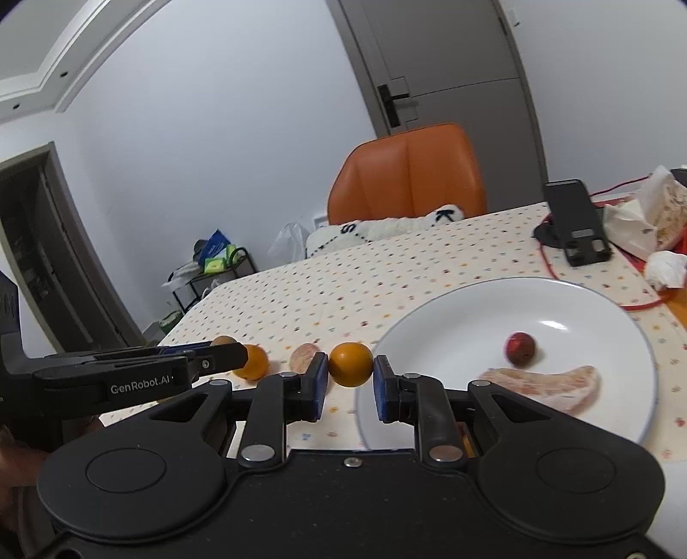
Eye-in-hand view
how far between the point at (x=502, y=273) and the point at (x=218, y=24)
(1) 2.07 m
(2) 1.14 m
1

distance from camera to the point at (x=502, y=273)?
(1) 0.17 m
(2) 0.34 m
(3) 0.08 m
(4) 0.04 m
2

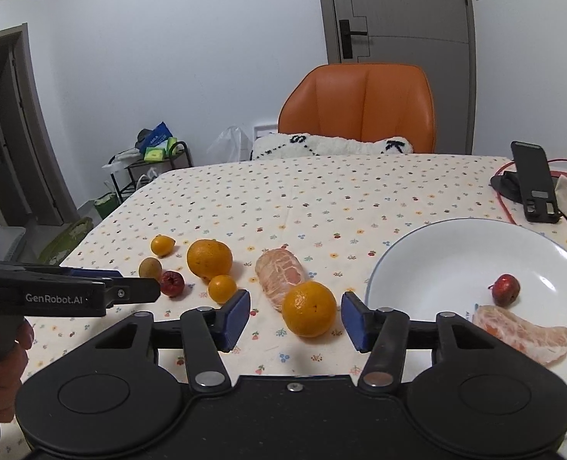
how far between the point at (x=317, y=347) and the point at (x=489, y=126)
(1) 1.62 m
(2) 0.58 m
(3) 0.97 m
1

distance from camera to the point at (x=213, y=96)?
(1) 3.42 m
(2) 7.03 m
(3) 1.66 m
3

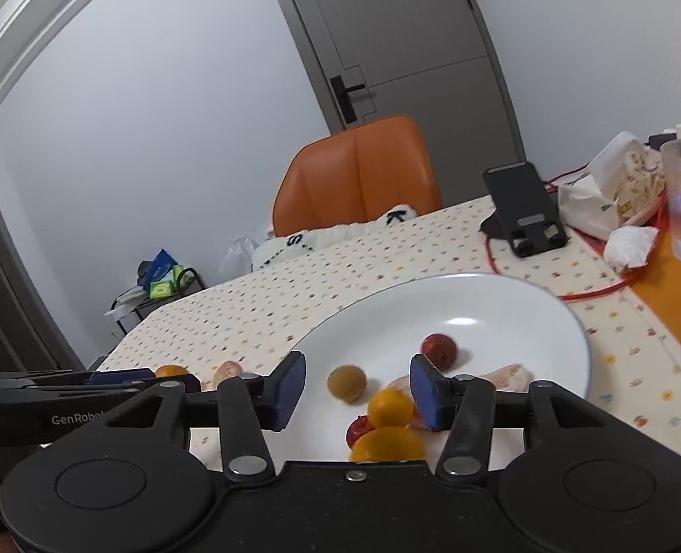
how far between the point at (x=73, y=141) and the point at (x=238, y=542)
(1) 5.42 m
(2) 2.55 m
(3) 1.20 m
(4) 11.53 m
2

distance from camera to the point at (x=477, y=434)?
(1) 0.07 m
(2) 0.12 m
1

